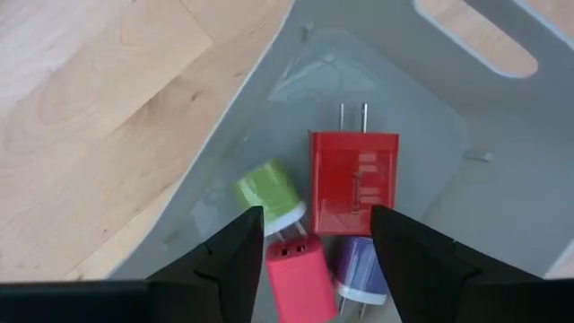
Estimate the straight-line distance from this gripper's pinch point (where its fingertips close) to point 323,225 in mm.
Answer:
52

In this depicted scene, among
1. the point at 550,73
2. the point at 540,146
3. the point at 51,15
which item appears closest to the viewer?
the point at 550,73

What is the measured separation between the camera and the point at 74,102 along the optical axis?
0.174 meters

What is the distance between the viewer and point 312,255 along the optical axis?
0.519ft

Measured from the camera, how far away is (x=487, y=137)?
0.166 m

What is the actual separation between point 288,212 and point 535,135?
0.125 m

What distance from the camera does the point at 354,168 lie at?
155 mm

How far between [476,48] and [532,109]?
0.067 m

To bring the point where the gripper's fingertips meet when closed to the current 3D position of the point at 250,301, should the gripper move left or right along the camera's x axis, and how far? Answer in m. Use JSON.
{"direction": "left", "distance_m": 0.021}

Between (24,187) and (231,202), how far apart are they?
0.423 feet

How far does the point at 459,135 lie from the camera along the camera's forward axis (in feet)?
0.587

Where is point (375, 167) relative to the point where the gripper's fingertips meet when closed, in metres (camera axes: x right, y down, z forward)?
(0.036, -0.018, 0.045)

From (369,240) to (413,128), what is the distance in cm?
7.4

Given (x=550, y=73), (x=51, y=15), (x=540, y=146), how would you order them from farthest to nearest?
(x=51, y=15), (x=540, y=146), (x=550, y=73)

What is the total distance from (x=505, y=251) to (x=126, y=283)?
148 mm

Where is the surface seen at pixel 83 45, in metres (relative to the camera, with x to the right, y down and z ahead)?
(-0.122, -0.071, 0.170)

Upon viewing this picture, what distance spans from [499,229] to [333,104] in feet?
0.349

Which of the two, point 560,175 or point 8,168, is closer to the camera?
point 560,175

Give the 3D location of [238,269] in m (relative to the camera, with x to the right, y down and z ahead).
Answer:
(-0.012, 0.026, 0.071)

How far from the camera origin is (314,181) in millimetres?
158

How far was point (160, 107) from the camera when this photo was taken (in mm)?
176

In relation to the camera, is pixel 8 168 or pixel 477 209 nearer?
pixel 477 209

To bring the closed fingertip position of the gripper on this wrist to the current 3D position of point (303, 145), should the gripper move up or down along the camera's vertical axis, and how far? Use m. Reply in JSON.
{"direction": "up", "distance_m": 0.031}

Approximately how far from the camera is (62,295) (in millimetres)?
35

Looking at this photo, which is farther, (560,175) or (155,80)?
(155,80)

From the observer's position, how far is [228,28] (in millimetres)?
172

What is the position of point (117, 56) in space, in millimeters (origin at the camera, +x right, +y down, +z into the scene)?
(-102, -64, 171)
